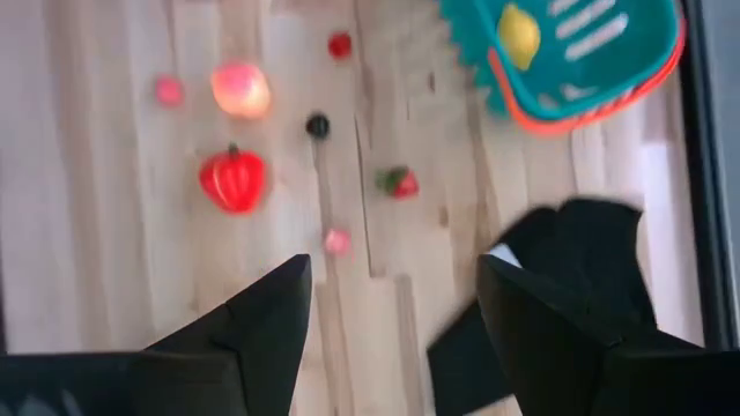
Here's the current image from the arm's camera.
how much left or right till im lined up with the yellow toy lemon
Right by 0.142 m

Camera-to-yellow toy lemon range?
0.376 m

vertical offset, wrist-cam image, gripper line to the yellow toy lemon
Up by 0.082 m

